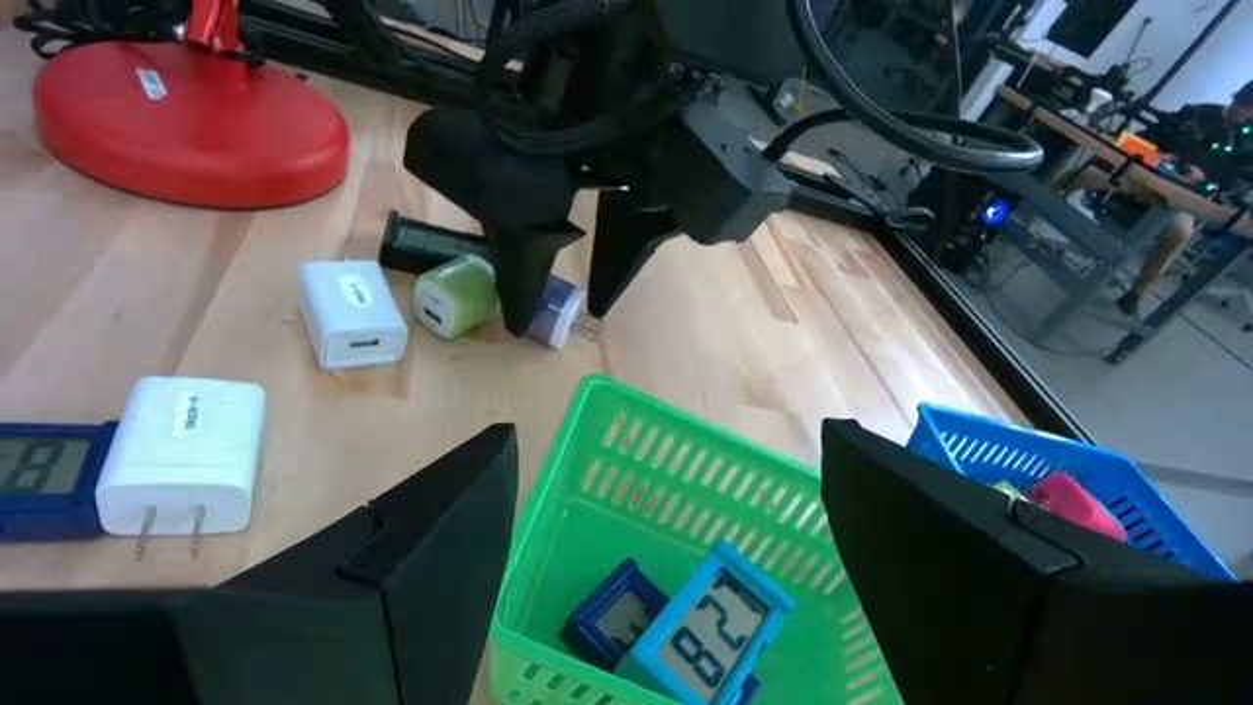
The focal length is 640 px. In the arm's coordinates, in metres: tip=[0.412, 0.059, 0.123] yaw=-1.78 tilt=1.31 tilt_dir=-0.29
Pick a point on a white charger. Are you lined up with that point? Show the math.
White charger: pixel (355, 322)
Going straight down, the gripper lands at: (564, 678)
Offset right in the image ~ -0.096 m
Offset up in the image ~ 0.145 m
Image right, in the arm's axes = (cos(yaw), sin(yaw)) = (cos(-1.78), sin(-1.78)) = (-0.208, -0.978)
Image up, in the arm's axes = (-sin(yaw), cos(yaw)) = (0.978, -0.208)
Move = offset right * image right + offset up * image up = -0.096 * (-0.208, -0.978) + 0.145 * (0.978, -0.208) = (0.162, 0.064) m
New position = tip + move = (0.412, 0.059) + (0.162, 0.064) = (0.574, 0.123) m
Length of the move = sqrt(0.162**2 + 0.064**2) = 0.174 m
Lined up (within 0.02 m)? 0.174 >= 0.02, so no
